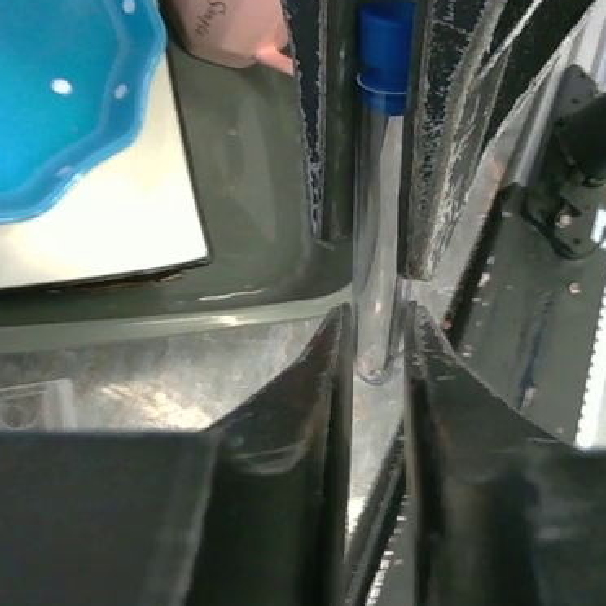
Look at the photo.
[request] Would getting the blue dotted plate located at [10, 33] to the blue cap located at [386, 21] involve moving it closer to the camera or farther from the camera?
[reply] Closer
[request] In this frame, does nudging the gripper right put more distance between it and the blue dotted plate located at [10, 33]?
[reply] Yes
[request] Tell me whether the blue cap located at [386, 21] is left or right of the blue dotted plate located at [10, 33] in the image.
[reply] Right
